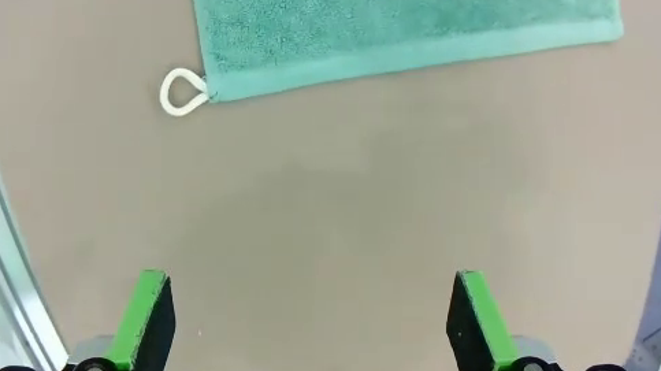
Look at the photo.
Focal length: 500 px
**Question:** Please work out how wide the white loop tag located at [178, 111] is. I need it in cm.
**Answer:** Approximately 2.8 centimetres.

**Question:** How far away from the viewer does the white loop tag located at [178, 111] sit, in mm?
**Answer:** I'd estimate 304 millimetres.

